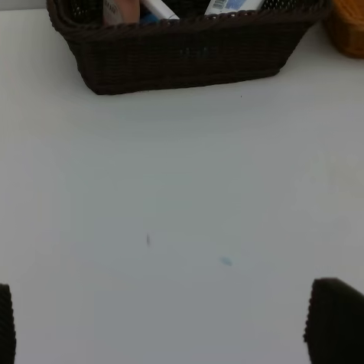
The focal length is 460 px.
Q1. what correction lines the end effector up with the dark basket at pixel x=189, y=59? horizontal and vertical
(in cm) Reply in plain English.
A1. Correction is 4.2 cm right and 0.6 cm up.

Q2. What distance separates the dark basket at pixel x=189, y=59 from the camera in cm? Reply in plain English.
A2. It's roughly 47.4 cm from the lens.

